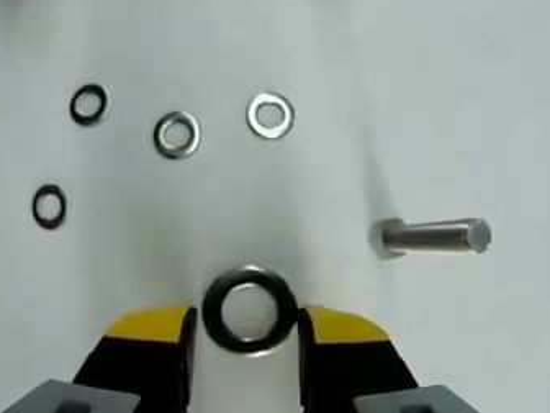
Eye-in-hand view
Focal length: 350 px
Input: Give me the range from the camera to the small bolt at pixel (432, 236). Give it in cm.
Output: About 9.9cm
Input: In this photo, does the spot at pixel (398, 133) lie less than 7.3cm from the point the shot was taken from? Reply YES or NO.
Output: NO
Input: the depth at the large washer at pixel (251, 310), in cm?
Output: About 13.0cm
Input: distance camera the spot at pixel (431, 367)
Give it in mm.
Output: About 136mm
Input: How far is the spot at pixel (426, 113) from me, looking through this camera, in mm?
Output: About 145mm
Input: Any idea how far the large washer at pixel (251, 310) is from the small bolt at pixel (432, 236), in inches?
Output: About 2.8in
